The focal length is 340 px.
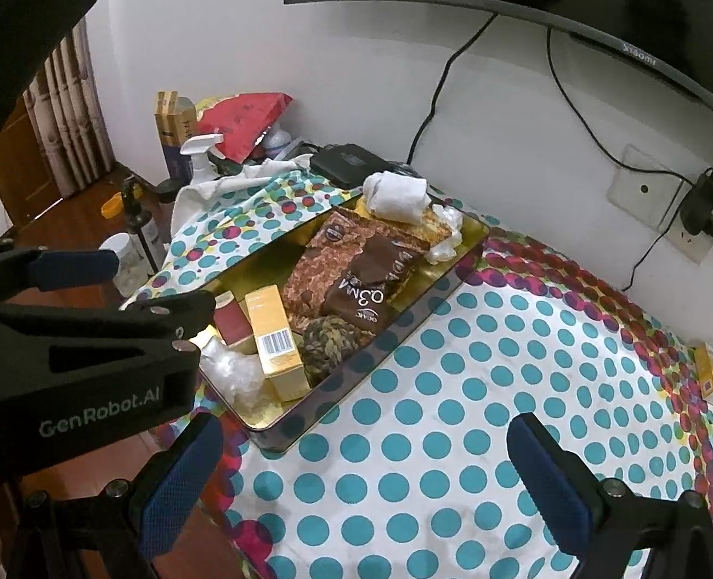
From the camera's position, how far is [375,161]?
54.7 cm

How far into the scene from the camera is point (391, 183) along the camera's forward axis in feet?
1.110

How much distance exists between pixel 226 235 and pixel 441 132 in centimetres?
35.2

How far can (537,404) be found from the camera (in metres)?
0.276

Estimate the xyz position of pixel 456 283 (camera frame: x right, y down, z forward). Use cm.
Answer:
(11.1, -0.7, 36.2)

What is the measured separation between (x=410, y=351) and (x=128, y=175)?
7.681ft

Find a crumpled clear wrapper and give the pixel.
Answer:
[232,368]

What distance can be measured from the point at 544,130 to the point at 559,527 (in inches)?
17.90

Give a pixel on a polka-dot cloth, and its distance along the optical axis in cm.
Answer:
(422,467), 24.0 cm

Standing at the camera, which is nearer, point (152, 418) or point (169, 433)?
point (152, 418)

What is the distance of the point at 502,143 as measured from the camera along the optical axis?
41.6 cm

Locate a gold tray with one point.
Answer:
[443, 275]

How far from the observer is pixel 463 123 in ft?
1.440

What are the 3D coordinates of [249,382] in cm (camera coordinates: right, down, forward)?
(-8.2, 7.0, 24.0)

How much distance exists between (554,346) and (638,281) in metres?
0.210

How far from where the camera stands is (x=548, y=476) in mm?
71

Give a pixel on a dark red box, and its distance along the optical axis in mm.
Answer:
[230, 324], 288 mm

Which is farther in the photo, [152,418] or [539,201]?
[539,201]

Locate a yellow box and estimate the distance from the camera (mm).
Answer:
[273,338], 253 mm

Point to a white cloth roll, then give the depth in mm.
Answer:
[397,196], 336 mm

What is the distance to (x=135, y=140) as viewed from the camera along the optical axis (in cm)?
145.4

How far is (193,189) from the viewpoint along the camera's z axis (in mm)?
478

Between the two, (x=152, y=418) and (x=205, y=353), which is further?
(x=205, y=353)
